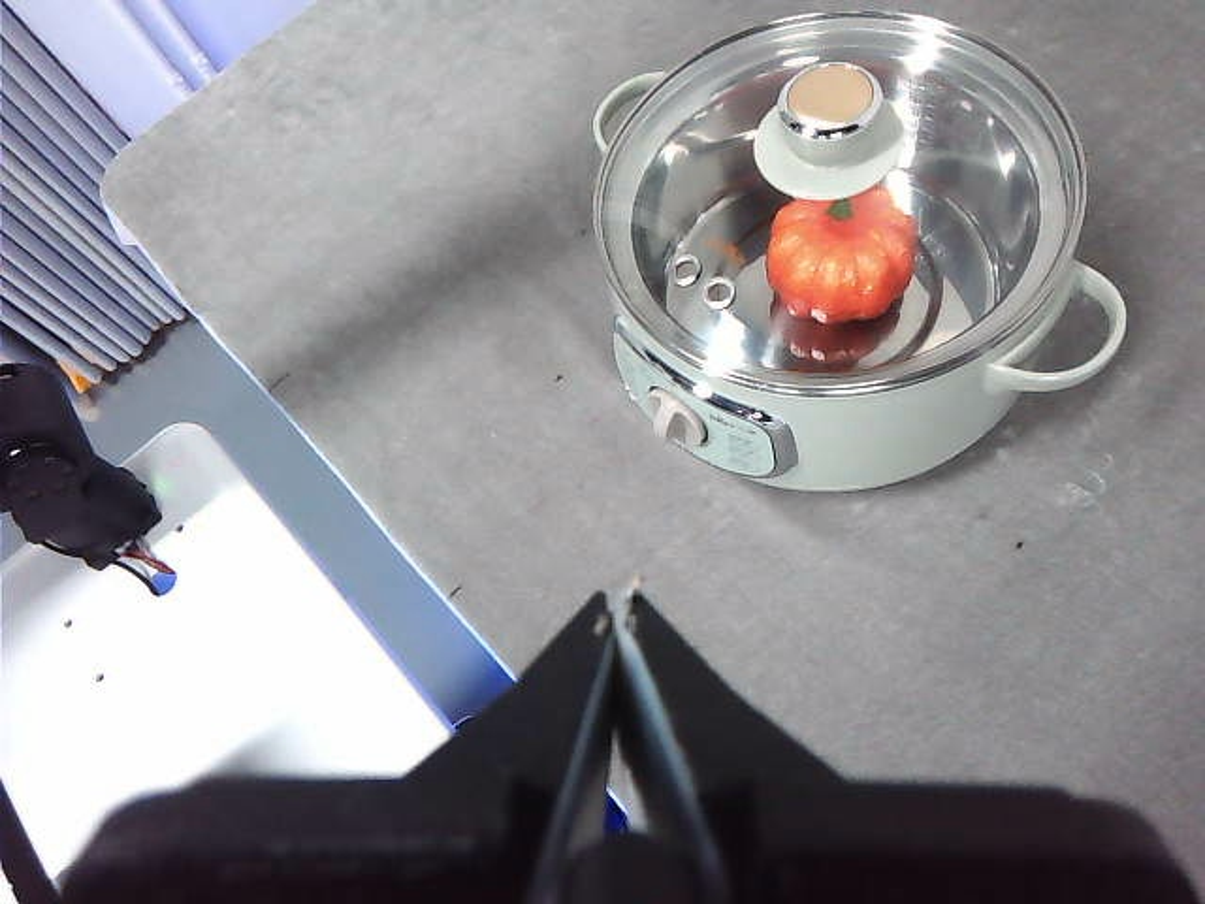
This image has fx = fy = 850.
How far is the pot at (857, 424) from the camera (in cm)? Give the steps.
Physical size ~ 23.4 cm
Edges: (613, 313), (1085, 183)
Size in the image = sqrt((1085 - 613)**2 + (313 - 183)**2) = 490 px
Depth = focal length * physical size / size in the image = 850 * 23.4 / 490 = 40.6 cm
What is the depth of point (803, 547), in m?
0.496
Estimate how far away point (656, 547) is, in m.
0.513
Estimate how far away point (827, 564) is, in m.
0.489
